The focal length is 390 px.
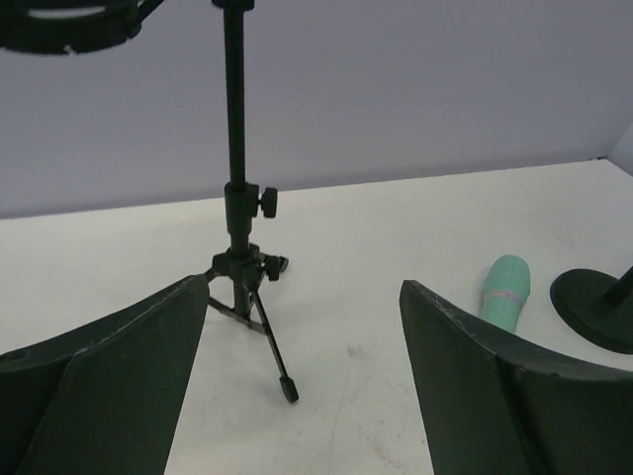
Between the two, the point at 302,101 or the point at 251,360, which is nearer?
the point at 251,360

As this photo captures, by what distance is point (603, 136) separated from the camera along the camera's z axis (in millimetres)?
704

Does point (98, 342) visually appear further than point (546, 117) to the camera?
No

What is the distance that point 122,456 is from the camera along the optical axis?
0.087 meters

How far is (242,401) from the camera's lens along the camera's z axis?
1.064 feet

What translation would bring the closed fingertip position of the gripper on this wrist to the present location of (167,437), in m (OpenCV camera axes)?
(-0.038, 0.041, -0.035)

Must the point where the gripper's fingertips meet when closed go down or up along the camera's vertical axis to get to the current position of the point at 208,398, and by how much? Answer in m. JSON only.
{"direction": "down", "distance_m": 0.114}

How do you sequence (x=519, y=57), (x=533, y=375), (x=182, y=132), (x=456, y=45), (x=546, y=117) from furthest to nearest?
(x=546, y=117), (x=519, y=57), (x=456, y=45), (x=182, y=132), (x=533, y=375)

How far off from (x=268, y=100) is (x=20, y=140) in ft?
0.873

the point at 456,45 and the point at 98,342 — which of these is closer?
the point at 98,342

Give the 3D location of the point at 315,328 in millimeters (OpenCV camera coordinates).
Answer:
(1, 85, 385)

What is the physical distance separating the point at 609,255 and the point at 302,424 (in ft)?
1.534

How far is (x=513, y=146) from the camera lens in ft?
2.125

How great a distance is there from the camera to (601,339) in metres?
0.401

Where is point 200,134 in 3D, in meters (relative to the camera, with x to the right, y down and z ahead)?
(-0.135, -0.128, 0.460)

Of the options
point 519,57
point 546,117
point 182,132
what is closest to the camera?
point 182,132

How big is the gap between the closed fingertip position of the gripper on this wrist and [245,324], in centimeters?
23.2

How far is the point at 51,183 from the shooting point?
1.457 feet

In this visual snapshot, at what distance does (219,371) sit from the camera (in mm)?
341

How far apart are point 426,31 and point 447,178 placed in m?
0.226

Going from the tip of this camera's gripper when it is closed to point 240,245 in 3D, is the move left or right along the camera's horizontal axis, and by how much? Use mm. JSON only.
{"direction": "left", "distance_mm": 51}

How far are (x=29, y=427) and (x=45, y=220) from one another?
48.1cm

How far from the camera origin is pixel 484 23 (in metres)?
0.475

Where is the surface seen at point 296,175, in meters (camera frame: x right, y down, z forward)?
(-0.026, -0.093, 0.547)

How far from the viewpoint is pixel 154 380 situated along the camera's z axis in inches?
4.10

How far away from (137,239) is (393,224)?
12.40 inches

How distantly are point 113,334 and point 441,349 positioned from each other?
80 millimetres
